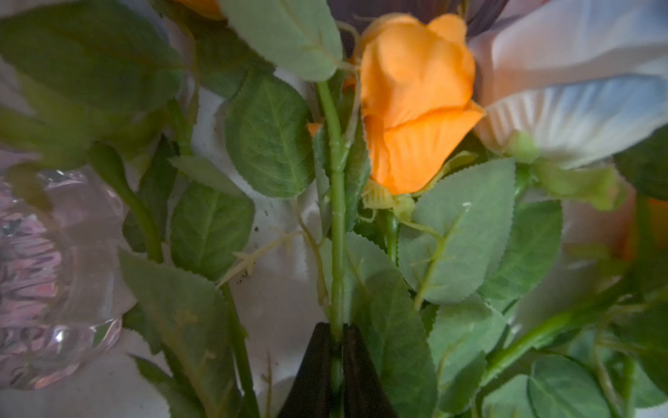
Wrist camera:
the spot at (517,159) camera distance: 0.092 m.
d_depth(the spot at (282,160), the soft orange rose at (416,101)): 0.021 m.
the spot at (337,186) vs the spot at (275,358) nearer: The spot at (337,186).
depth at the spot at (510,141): 0.089 m.
